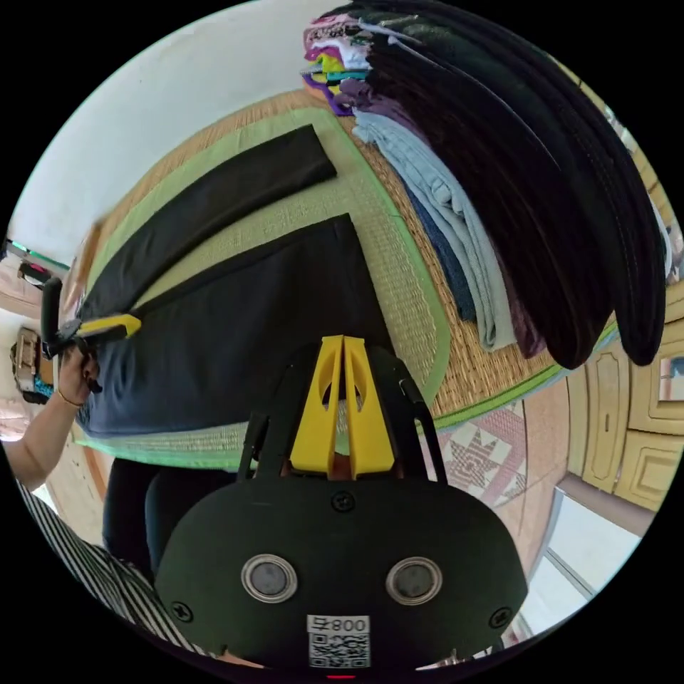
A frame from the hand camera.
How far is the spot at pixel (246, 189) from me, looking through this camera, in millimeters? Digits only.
266
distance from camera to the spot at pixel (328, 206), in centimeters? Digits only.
24.4
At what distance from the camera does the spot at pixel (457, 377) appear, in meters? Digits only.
0.204
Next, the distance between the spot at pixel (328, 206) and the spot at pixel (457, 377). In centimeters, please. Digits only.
28.5
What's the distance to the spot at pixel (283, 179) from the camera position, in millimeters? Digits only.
256
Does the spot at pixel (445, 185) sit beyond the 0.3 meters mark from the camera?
no
